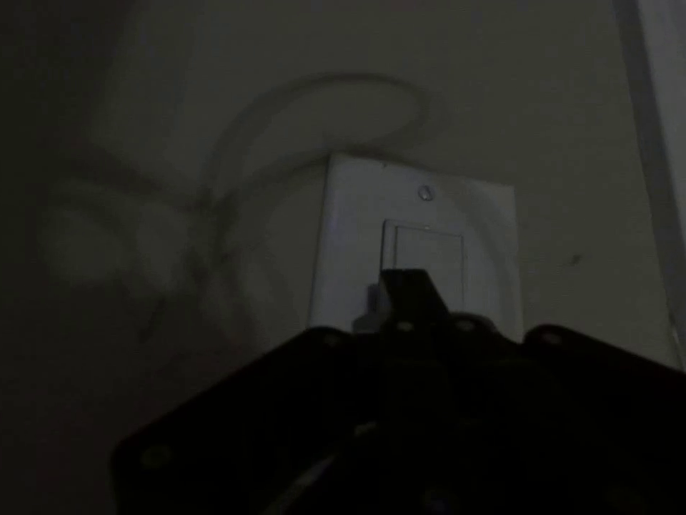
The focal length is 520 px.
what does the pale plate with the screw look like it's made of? Probably plastic
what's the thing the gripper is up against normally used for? It's normally used to turn lights on and off.
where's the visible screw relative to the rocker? Above it, on the same plate
Which is further into the scene, point [106, 322] or the light switch seen at [419, 207]? The light switch seen at [419, 207]
What is the distance between the camera and the rectangular rocker seen at [434, 256]? In centimeters, please. 21.0 cm
